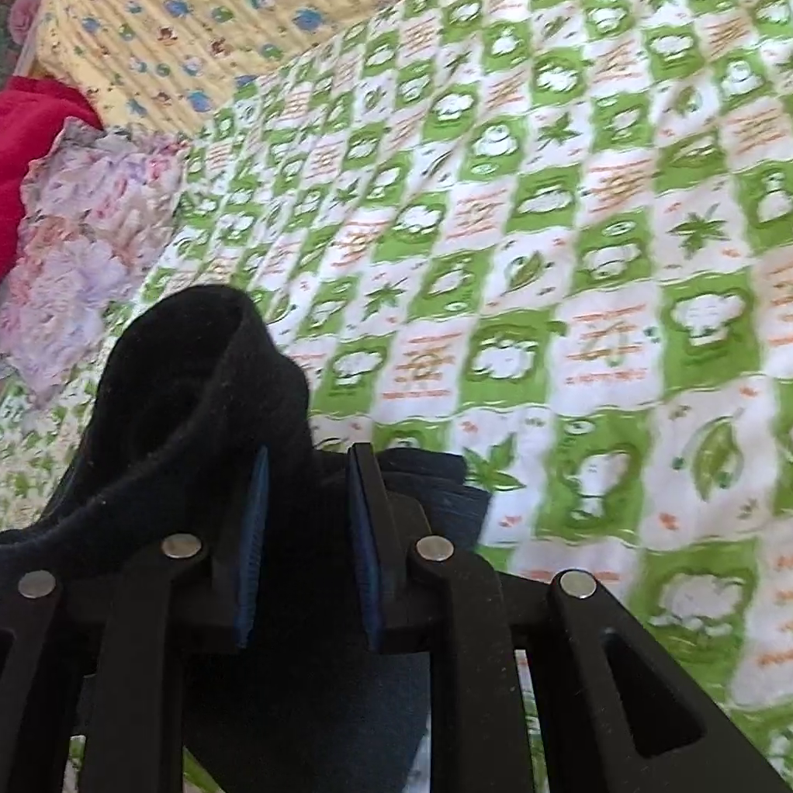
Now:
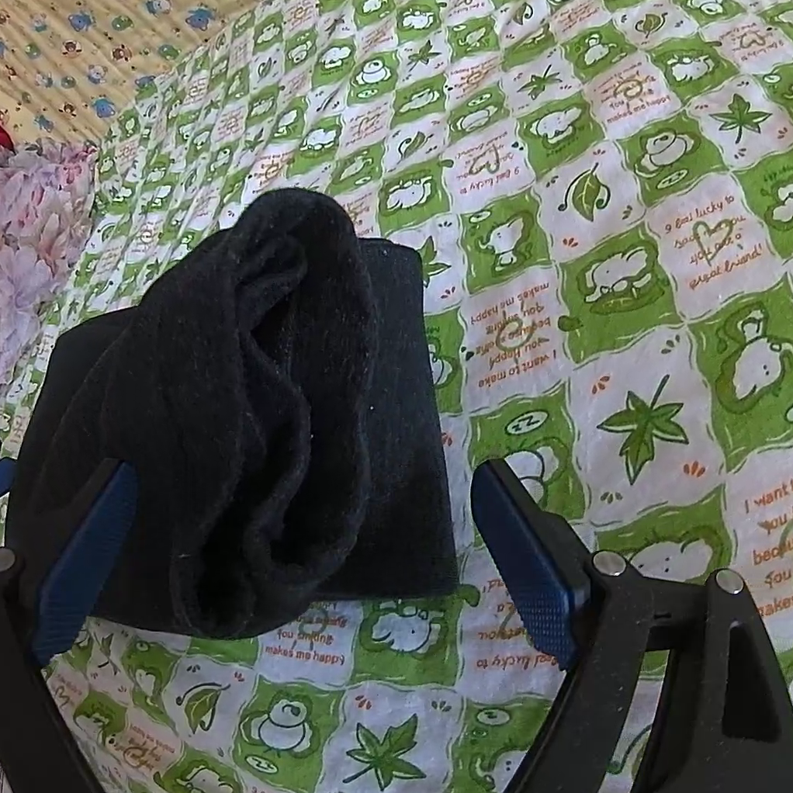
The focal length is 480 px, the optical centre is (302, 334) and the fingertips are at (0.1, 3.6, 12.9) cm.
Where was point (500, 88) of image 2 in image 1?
[647, 219]
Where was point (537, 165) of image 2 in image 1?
[668, 375]
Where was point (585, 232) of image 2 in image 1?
[690, 515]
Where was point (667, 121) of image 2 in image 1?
out of view
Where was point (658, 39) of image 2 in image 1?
out of view
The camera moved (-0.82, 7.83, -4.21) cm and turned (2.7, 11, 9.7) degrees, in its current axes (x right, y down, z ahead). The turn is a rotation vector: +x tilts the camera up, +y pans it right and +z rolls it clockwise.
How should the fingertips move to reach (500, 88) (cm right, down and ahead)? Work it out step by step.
Match in image 1: (647, 219)
Lens distortion: too large to triangulate
Depth ≈ 23.4 cm
Right of the camera ≈ 11.5 cm
Down from the camera ≈ -14.2 cm
Offset = (right, down, depth) − fingertips = (11.5, -14.2, 23.4) − (0.1, 3.6, 12.9) = (11.4, -17.8, 10.5) cm
Between the fingers? no
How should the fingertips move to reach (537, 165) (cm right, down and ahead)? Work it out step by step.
Match in image 1: (668, 375)
Lens distortion: too large to triangulate
Depth ≈ 18.9 cm
Right of the camera ≈ 10.6 cm
Down from the camera ≈ -7.6 cm
Offset = (right, down, depth) − fingertips = (10.6, -7.6, 18.9) − (0.1, 3.6, 12.9) = (10.5, -11.2, 6.0) cm
Between the fingers? no
